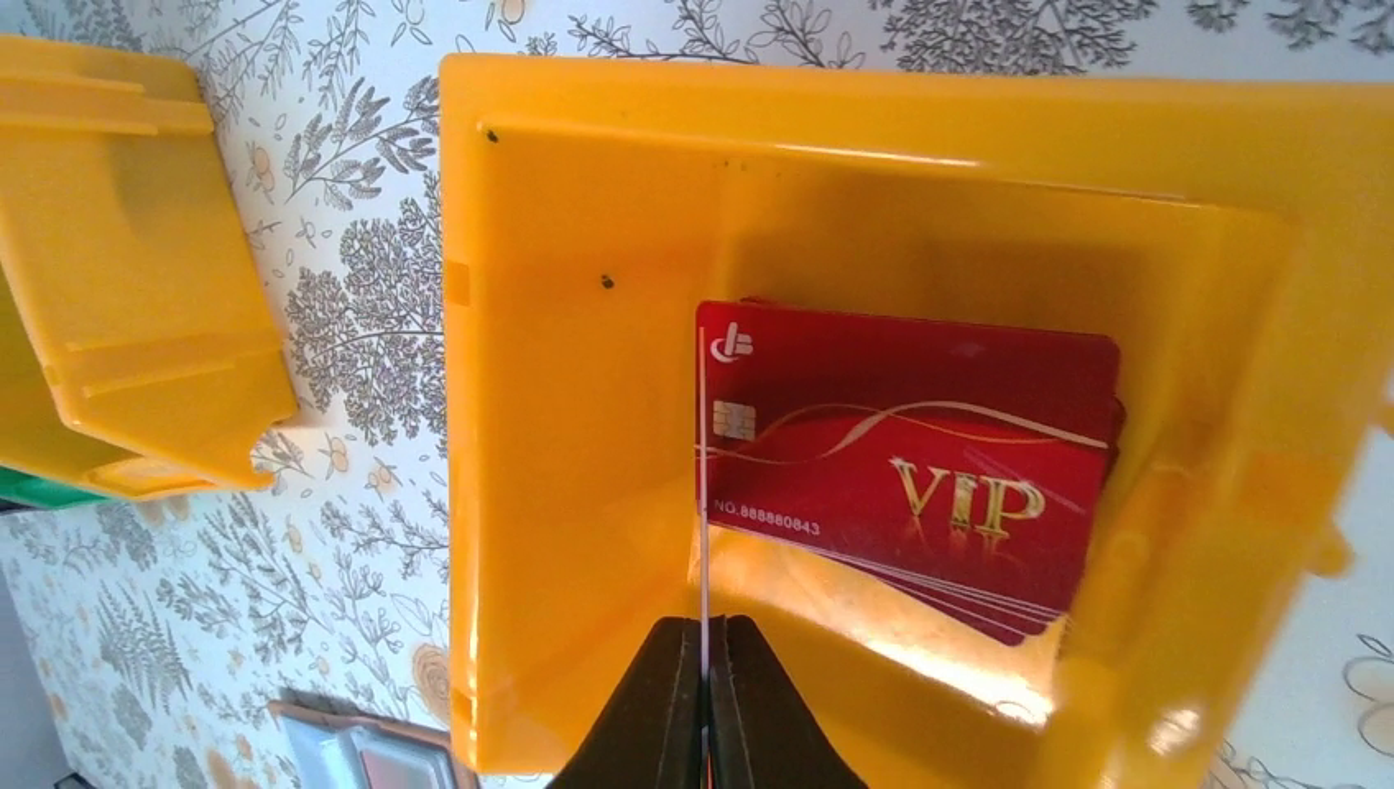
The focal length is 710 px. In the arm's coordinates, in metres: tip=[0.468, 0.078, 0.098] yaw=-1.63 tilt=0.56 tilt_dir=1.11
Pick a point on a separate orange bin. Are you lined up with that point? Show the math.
Separate orange bin: pixel (142, 369)
Where the gripper would land: (871, 498)
Offset right in the picture ≈ -0.248 m
Offset up in the picture ≈ 0.012 m
Picture right, in the arm's axes = (cos(yaw), sin(yaw)) = (cos(-1.63), sin(-1.63)) = (-0.059, -0.998)
Picture up, in the arm's axes = (-sin(yaw), cos(yaw)) = (0.998, -0.059)
Move = offset right × picture right + offset up × picture up = -0.248 × (-0.059, -0.998) + 0.012 × (0.998, -0.059) = (0.027, 0.247) m
Target = tip + move = (0.468, 0.078) + (0.027, 0.247) = (0.495, 0.325) m
Distance to move = √(0.027² + 0.247²) = 0.248 m
Lined up (within 0.02 m)? 0.248 ≥ 0.02, so no
